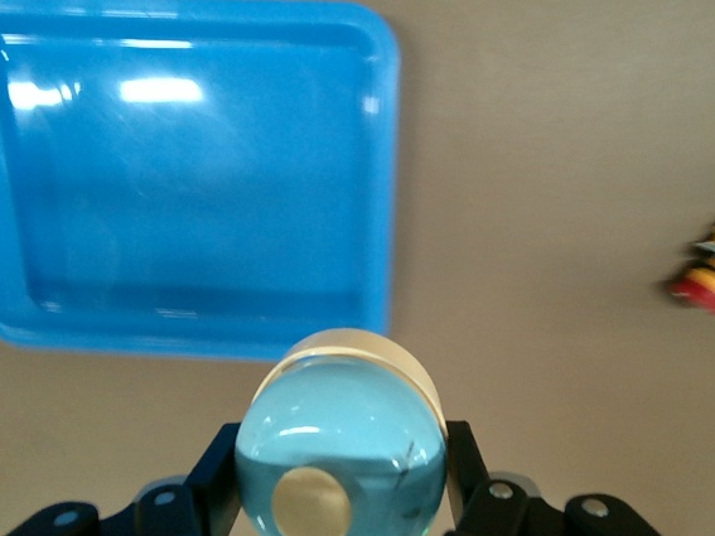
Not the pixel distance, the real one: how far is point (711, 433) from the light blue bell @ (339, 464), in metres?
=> Approximately 0.452 m
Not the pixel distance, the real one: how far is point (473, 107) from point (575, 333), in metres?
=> Approximately 0.205 m
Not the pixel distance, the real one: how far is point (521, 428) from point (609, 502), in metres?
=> Approximately 0.357 m
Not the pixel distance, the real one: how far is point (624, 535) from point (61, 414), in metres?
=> Approximately 0.505 m
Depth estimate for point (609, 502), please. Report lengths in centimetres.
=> Approximately 10.1 cm
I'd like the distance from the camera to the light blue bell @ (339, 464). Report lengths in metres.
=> Approximately 0.117 m
